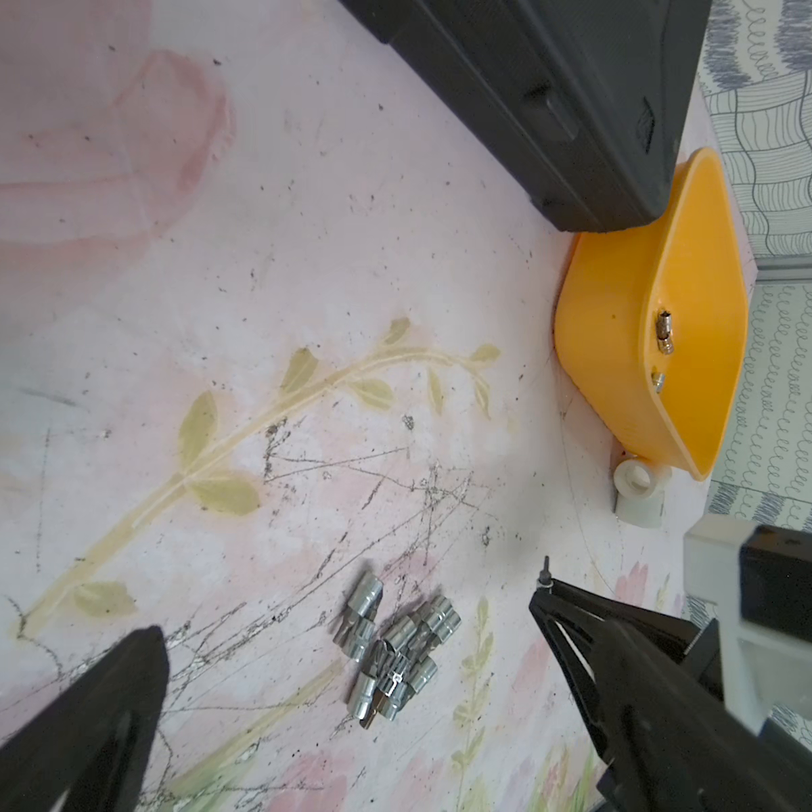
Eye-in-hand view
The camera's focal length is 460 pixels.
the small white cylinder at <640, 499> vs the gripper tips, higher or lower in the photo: Higher.
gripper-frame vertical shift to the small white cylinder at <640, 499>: Down: 170 millimetres.
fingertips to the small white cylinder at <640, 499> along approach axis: 258 millimetres.
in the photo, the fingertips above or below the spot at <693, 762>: Above.
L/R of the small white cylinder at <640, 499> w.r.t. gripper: Right.
